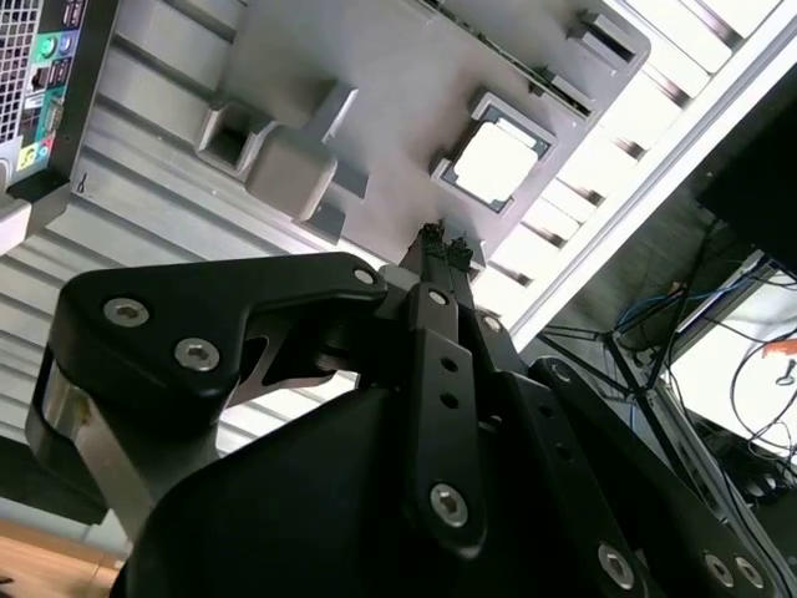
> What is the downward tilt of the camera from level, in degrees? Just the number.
57
